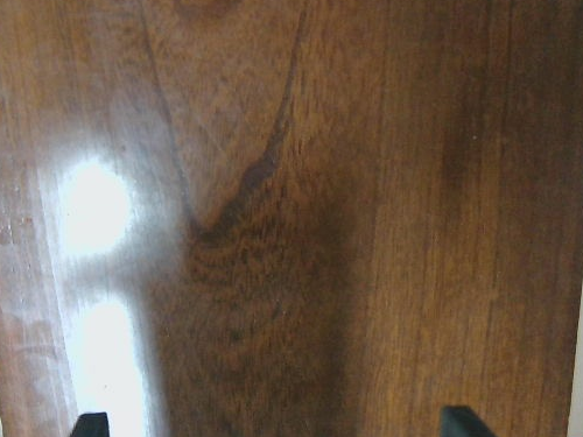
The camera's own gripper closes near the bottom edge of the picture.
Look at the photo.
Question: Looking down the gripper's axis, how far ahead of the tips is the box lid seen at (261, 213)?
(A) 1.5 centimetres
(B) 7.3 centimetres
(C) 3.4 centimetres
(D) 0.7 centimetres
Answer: B

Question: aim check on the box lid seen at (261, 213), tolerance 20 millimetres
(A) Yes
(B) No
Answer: B

